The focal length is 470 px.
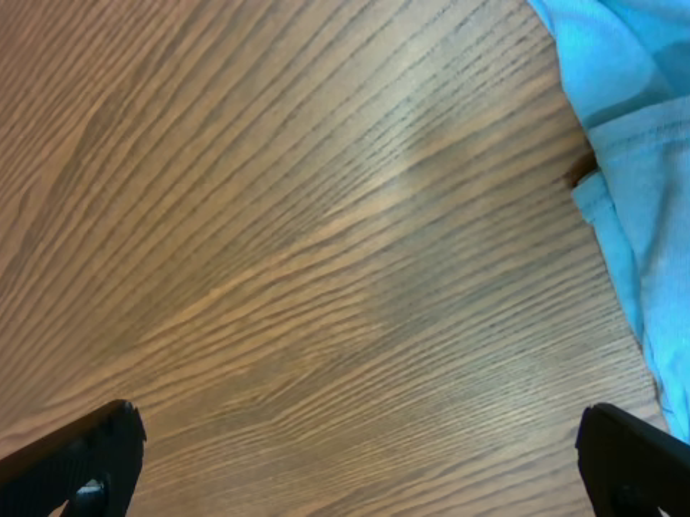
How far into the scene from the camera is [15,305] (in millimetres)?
351

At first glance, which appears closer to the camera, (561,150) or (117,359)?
(561,150)

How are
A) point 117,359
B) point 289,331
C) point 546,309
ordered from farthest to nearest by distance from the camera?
point 117,359 → point 289,331 → point 546,309

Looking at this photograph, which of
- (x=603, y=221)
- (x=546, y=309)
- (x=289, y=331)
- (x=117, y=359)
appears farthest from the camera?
(x=117, y=359)

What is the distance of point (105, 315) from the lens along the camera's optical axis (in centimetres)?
32.4

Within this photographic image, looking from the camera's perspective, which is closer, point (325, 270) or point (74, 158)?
point (325, 270)

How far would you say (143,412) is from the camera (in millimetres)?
352

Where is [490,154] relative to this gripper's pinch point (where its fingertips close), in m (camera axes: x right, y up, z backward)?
(0.062, 0.081, -0.110)

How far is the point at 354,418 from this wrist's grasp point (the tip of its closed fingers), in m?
0.204

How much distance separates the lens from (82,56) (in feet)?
0.830

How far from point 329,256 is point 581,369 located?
0.140m

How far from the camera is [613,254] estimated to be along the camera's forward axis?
0.651 feet

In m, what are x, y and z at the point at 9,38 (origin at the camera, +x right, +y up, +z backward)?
(-0.187, 0.123, -0.264)

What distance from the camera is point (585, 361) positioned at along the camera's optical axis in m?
0.227

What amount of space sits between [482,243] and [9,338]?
36.6 centimetres

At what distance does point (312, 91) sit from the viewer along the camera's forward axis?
0.722 feet

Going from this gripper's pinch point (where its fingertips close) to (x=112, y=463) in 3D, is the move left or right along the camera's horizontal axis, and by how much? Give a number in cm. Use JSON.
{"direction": "left", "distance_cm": 4.5}

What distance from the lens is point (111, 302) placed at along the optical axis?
0.317 m

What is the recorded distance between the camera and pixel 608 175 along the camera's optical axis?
180 millimetres

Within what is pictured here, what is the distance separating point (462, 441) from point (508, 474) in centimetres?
3.3

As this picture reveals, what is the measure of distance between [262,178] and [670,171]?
182mm

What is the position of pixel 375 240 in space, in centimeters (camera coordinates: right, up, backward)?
(1.6, 0.9, -23.9)

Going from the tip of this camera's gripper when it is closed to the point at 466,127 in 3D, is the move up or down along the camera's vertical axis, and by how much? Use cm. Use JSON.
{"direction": "up", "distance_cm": 9.3}

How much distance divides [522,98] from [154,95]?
0.184 meters

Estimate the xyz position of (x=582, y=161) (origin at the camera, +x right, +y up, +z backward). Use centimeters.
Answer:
(10.1, 4.1, -19.4)

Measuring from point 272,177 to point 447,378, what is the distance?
0.144 metres

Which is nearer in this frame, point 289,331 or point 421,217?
point 421,217
